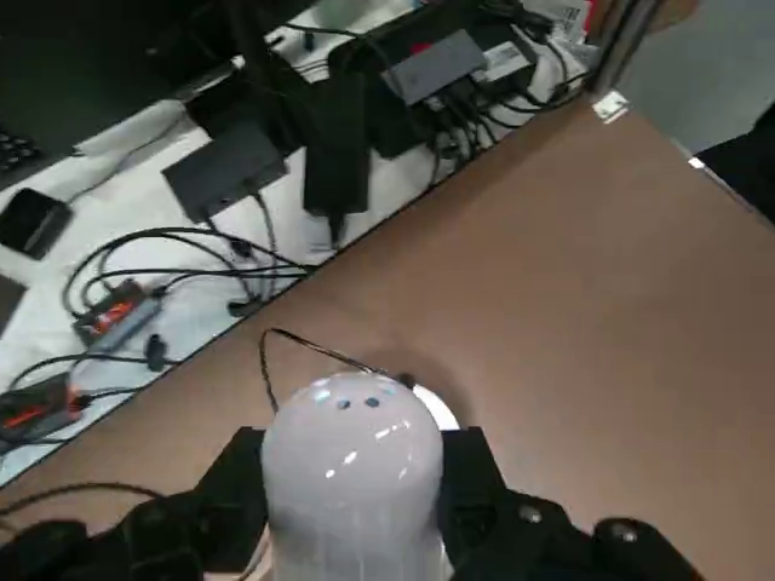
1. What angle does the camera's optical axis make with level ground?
70°
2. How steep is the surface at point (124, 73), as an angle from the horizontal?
83°
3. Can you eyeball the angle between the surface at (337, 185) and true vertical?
63°
